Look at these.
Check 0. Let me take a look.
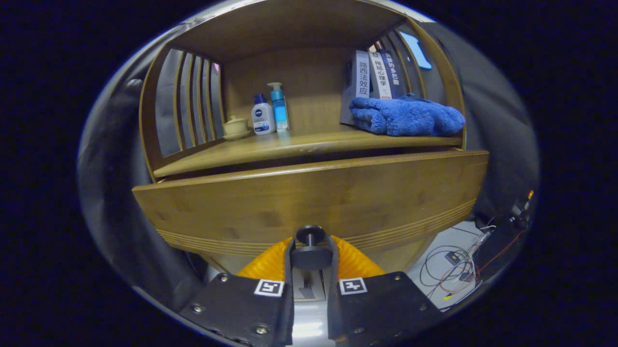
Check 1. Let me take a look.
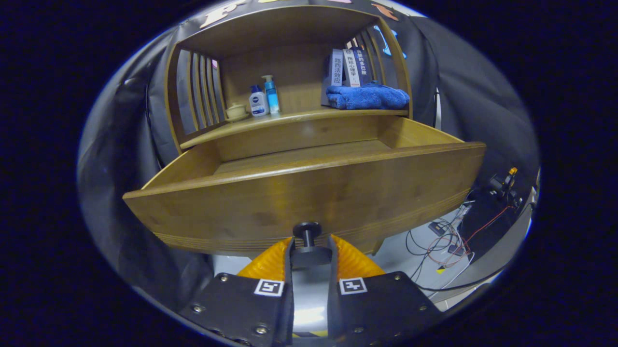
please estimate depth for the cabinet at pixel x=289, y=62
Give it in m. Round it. 0.45m
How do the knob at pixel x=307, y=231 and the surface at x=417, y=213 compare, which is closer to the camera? the knob at pixel x=307, y=231
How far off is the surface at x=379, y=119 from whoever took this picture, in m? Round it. 0.40m
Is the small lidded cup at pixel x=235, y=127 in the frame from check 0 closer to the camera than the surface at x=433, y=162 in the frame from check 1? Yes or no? no
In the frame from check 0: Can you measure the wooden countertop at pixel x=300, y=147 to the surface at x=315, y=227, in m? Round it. 0.10m
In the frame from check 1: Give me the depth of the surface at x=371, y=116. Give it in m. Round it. 0.39m
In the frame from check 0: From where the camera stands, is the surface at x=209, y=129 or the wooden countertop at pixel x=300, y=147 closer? the wooden countertop at pixel x=300, y=147
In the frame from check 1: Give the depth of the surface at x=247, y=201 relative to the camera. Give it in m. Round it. 0.12m
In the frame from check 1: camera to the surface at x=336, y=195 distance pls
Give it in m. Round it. 0.13m
